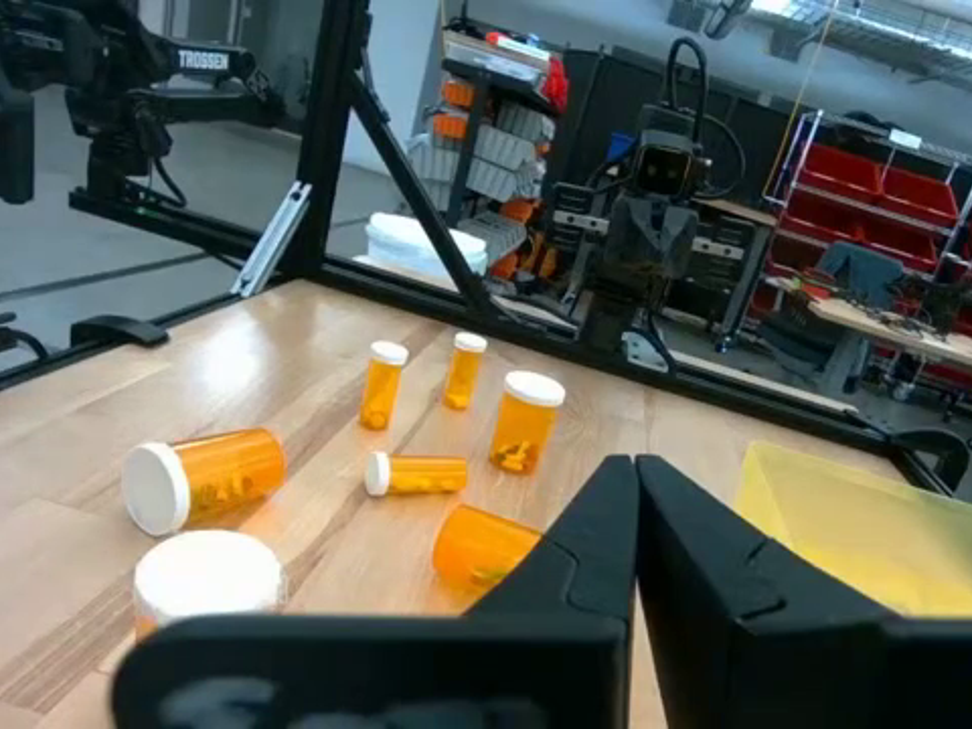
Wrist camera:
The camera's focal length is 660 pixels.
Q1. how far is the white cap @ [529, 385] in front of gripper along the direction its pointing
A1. Still 34.2 centimeters.

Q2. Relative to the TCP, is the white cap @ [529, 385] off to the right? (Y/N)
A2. N

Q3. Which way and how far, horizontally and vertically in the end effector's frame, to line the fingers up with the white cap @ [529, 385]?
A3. You'd move 3.7 centimeters left and 12.2 centimeters down.

